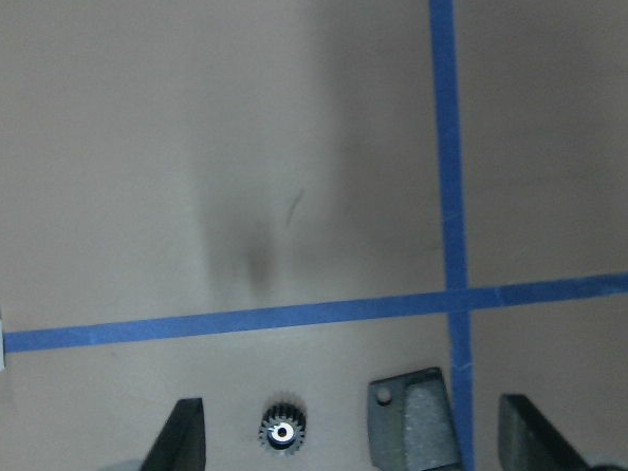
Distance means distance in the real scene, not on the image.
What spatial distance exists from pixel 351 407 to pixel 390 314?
4.9cm

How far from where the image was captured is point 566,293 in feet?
0.732

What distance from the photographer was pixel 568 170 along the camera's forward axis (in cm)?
21.4

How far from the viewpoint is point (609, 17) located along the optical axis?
20.4cm

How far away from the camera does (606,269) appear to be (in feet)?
0.726

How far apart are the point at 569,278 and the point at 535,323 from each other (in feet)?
0.084

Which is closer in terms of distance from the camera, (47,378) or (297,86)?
(297,86)

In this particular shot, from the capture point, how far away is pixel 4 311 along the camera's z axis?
230 mm

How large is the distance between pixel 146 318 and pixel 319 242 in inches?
3.50

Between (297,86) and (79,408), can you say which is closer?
(297,86)

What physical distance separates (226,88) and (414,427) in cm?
17.4

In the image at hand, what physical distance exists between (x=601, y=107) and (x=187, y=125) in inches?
7.07

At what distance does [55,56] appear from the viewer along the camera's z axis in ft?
0.694

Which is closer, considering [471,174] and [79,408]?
[471,174]

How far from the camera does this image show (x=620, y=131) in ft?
0.694

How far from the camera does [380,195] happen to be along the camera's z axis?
0.218m

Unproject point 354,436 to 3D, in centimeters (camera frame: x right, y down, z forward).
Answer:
(2.0, 9.7, 23.6)

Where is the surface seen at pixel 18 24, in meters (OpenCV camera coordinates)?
(-0.128, -0.092, 0.210)

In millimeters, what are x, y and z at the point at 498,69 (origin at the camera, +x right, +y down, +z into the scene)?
(79, -71, 208)

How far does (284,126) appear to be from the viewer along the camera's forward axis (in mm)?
214

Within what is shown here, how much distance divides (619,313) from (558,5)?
13.9cm
